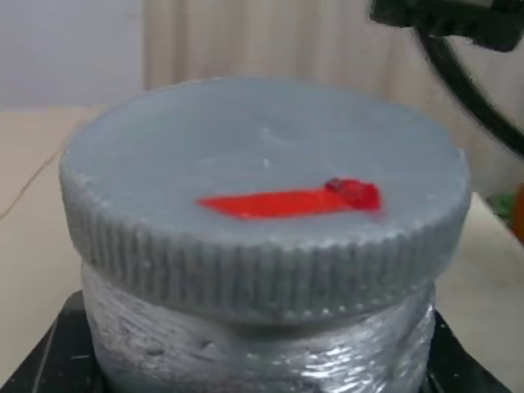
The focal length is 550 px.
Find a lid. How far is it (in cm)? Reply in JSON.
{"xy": [186, 144], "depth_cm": 6.5}
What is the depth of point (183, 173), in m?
0.059
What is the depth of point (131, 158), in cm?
6.2
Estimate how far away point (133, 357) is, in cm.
6.1
